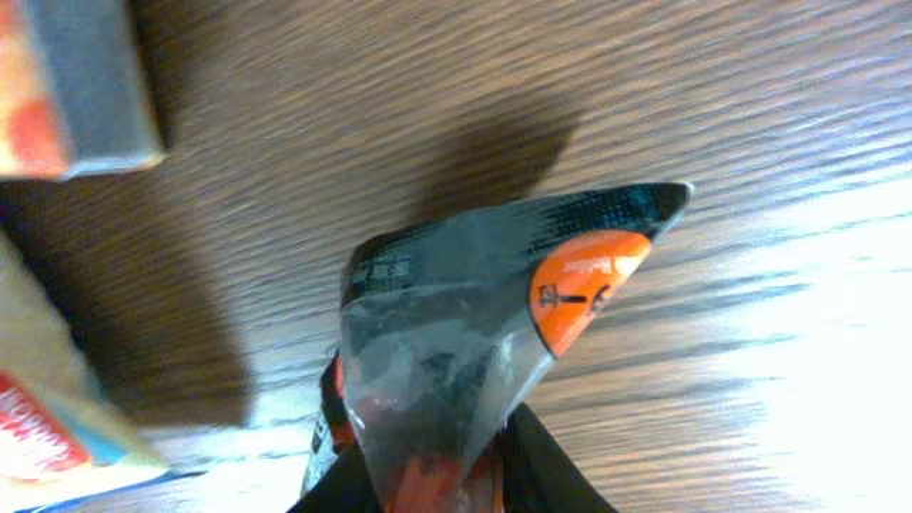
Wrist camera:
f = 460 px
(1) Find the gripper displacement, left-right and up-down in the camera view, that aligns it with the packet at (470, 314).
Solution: You'd go 3 millimeters to the right and 35 millimeters up.
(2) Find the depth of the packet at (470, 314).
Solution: Somewhere near 68 millimeters.
